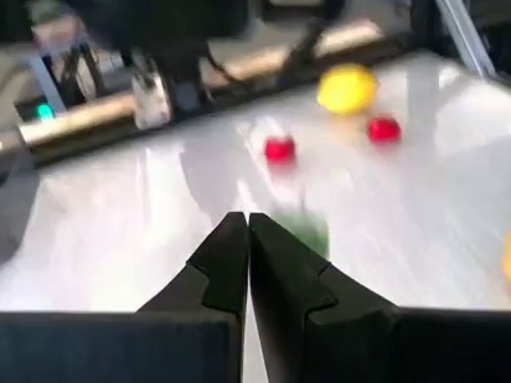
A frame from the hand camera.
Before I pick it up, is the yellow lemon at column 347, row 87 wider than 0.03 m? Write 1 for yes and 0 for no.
1
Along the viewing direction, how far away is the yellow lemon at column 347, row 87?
About 47.6 cm.
